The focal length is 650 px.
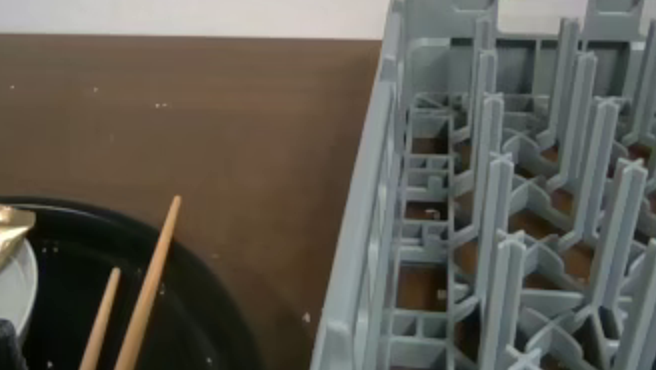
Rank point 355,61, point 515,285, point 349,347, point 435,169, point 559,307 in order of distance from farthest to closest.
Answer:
point 355,61, point 435,169, point 559,307, point 515,285, point 349,347

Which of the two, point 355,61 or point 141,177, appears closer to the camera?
point 141,177

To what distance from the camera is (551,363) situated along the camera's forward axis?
0.297 metres

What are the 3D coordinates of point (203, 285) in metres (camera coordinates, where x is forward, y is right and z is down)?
(0.332, -0.063, 0.049)

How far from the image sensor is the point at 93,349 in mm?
316

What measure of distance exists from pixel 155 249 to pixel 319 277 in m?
0.090

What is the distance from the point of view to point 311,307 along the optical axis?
344 mm

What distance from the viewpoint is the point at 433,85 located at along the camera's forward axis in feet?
1.549

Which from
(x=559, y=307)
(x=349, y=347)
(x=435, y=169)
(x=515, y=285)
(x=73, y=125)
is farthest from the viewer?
(x=73, y=125)

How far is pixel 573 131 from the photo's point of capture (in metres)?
0.398

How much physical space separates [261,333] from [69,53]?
1.400ft

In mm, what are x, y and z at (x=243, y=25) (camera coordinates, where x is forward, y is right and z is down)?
(633, -84, -159)

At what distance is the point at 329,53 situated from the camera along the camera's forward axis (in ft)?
1.967

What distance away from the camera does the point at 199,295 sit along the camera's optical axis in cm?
33.2

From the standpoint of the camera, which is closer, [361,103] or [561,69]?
[561,69]

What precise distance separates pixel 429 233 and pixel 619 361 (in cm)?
12.6

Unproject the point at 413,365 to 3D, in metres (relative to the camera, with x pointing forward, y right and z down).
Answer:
(0.302, 0.039, 0.081)

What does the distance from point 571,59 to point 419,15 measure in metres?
0.108

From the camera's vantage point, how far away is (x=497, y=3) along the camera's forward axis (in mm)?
447

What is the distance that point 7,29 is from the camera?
2.216 ft

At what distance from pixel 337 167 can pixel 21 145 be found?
0.244 meters

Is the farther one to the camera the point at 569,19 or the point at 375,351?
the point at 569,19

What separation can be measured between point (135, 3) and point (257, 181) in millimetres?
305
